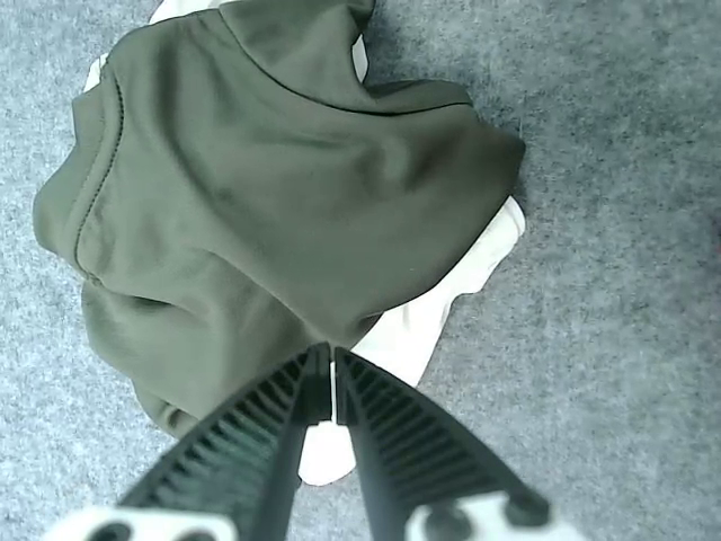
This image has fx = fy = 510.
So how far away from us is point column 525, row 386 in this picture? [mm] 247
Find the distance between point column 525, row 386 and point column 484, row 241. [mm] 79
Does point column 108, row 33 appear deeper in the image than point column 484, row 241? Yes
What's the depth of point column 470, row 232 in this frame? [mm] 206
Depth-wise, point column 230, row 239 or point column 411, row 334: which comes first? point column 230, row 239
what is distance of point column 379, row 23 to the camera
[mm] 243
